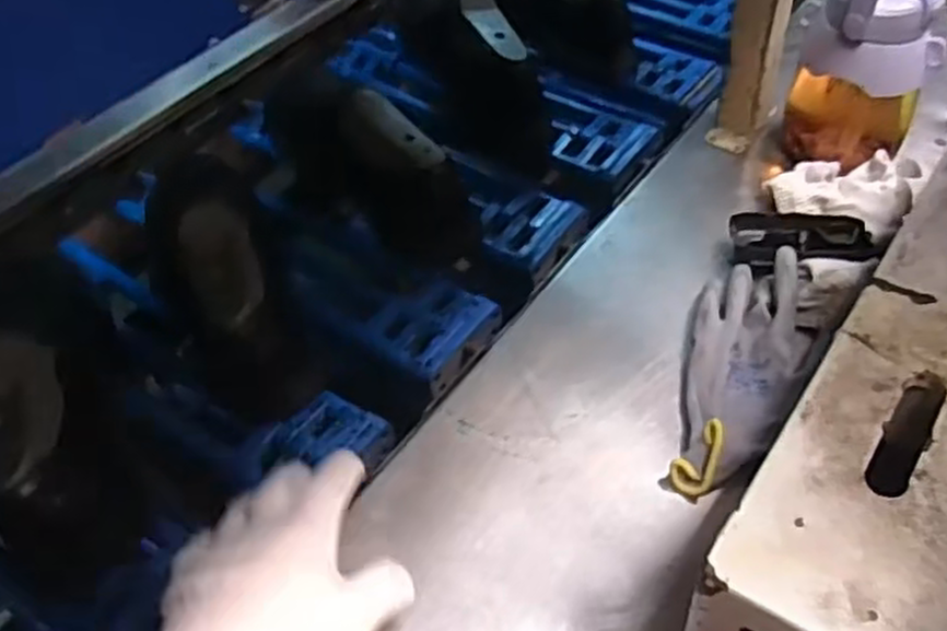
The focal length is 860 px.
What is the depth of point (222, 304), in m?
0.606
